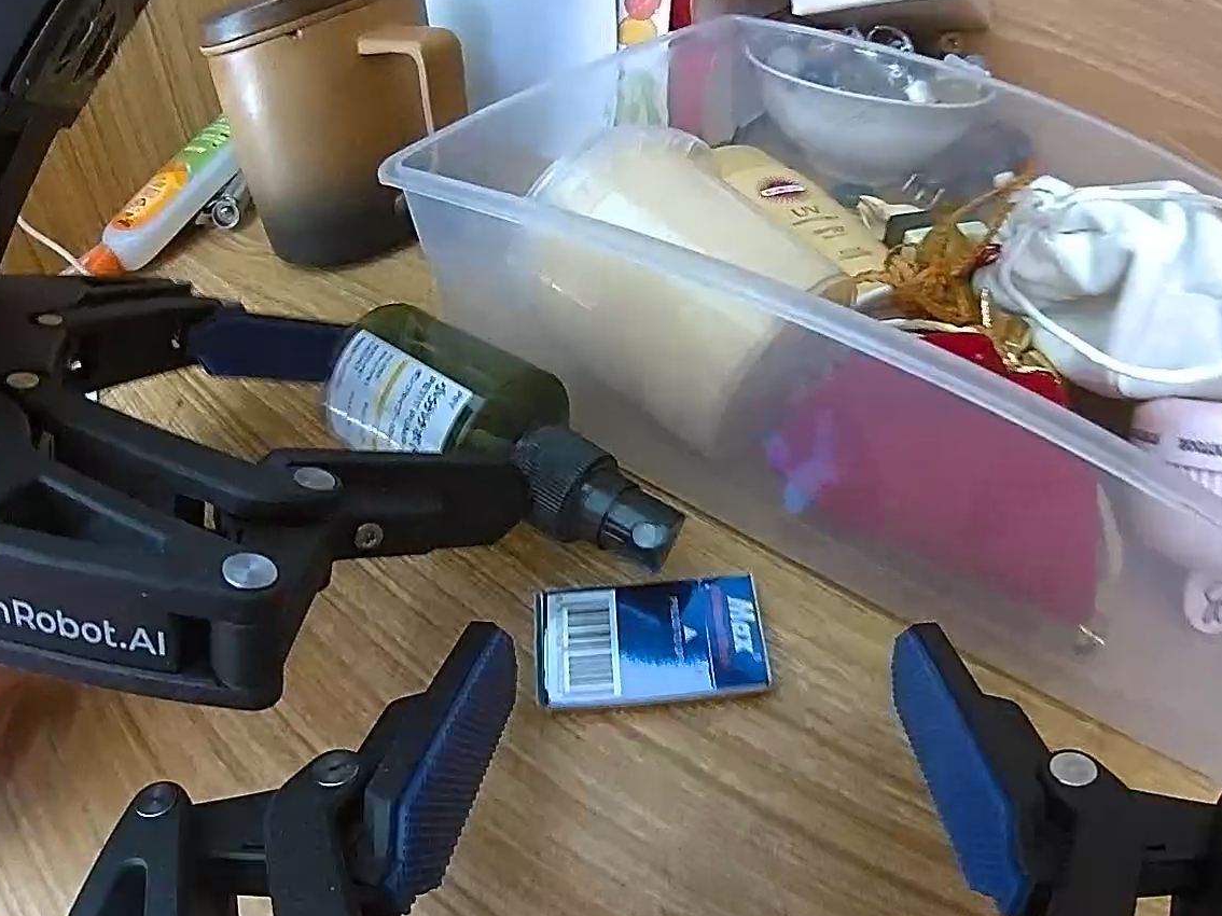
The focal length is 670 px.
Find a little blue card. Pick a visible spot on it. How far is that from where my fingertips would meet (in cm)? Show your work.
Where the fingertips would meet: at (707, 653), depth ≈ 12.9 cm
Little blue card: at (654, 643), depth ≈ 13.5 cm
Forward = object depth − fingertip depth = 13.5 − 12.9 = 0.6 cm
Right of the fingertips ≈ -1.1 cm
Down from the fingertips ≈ 0.0 cm
Total distance = √(forward² + right² + down²) = √(0.6² + (-1.1)² + 0.0²) = 1.3 cm
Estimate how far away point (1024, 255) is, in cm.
15.6
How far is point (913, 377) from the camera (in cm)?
9.2
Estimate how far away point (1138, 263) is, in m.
0.12
